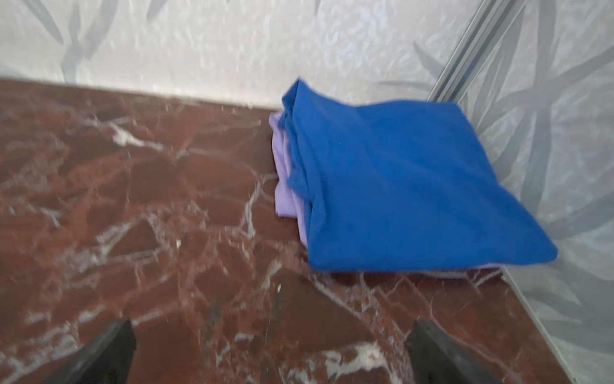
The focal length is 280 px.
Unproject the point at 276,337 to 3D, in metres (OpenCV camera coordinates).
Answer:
(-0.026, 0.109, 0.233)

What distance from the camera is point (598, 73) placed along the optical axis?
328 millimetres

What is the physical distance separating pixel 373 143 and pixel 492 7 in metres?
0.248

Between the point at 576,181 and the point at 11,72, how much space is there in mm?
758

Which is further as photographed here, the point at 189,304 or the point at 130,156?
the point at 130,156

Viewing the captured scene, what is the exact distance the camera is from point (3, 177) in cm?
24.9

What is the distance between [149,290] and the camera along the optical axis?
0.743 ft

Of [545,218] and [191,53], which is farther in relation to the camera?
[191,53]

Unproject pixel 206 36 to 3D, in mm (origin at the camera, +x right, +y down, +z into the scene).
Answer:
(-151, -216, 389)

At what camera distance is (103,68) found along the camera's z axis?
0.389m

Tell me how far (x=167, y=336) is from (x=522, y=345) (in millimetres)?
308

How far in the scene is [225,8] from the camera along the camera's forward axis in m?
0.369

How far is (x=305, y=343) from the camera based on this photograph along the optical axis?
0.237 m

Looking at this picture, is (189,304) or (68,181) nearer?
(189,304)

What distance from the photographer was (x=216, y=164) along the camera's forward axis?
335 mm

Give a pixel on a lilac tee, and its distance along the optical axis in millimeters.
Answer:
(282, 179), 328 millimeters

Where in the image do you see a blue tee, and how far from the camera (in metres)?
(397,179), 0.346 metres

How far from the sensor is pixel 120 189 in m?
0.278

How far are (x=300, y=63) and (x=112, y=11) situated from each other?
280mm
